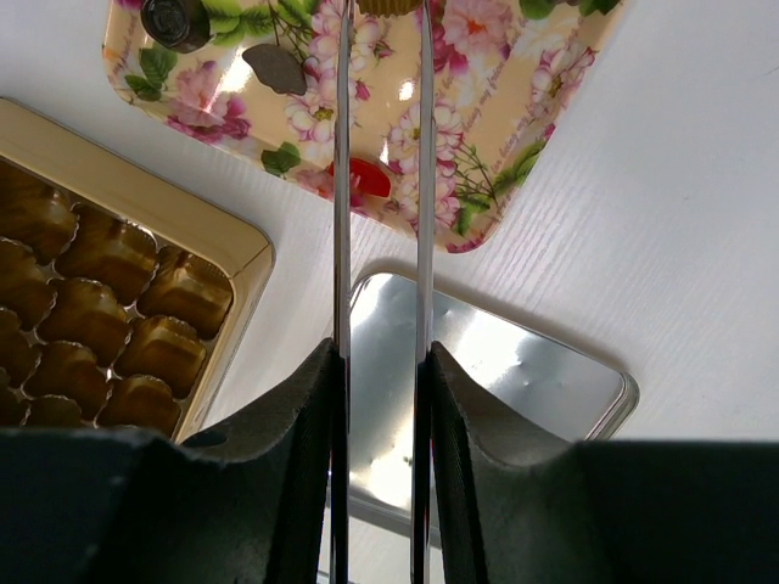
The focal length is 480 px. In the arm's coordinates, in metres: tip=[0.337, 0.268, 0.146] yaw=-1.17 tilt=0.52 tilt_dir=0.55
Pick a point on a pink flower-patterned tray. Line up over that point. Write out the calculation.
Pink flower-patterned tray: pixel (509, 69)
Spot straight below the gripper: (406, 244)
Offset right in the image ≈ 0.048 m
Offset up in the image ≈ 0.089 m
Image right, in the arm's axes = (cos(yaw), sin(yaw)) = (cos(-1.17), sin(-1.17)) = (0.390, -0.921)
Image up, in the arm's axes = (-sin(yaw), cos(yaw)) = (0.921, 0.390)
Move = offset right × image right + offset up × image up = 0.048 × (0.390, -0.921) + 0.089 × (0.921, 0.390) = (0.101, -0.009) m
Target = tip + move = (0.337, 0.268) + (0.101, -0.009) = (0.438, 0.259) m
Distance to move = √(0.101² + (-0.009)²) = 0.101 m
Lined up already (within 0.02 m)? 0.101 ≥ 0.02, so no
